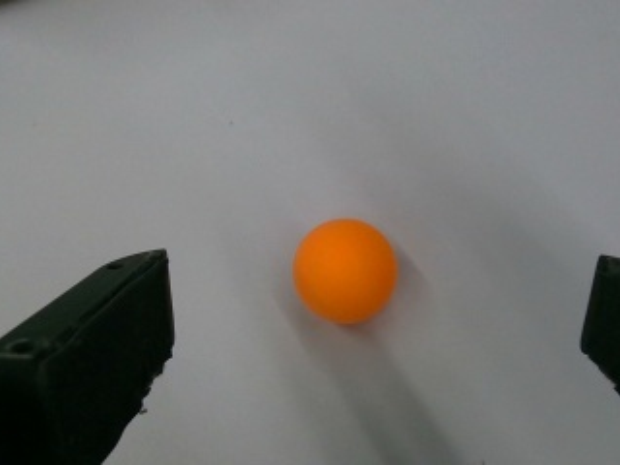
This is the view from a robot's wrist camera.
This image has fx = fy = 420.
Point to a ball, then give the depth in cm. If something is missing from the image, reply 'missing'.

[343, 270], 15 cm

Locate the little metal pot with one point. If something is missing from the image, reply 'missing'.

missing

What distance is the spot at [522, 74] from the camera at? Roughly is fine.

22 cm

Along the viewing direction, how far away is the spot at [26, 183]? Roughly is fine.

21 cm

